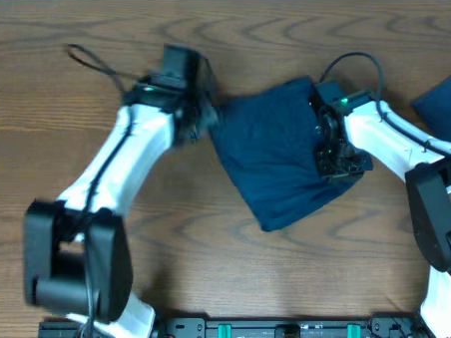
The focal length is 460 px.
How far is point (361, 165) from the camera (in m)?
0.84
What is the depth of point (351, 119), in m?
0.65
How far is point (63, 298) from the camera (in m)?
0.46
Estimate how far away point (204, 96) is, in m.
0.78
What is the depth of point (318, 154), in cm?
85.6
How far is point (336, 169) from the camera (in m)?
0.83
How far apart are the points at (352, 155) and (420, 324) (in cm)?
28.8
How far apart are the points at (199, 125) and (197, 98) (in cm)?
4.7
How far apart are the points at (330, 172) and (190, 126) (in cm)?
27.7
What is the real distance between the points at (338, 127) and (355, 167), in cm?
17.3
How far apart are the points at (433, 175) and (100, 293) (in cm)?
36.9
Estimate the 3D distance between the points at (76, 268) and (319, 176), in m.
0.48
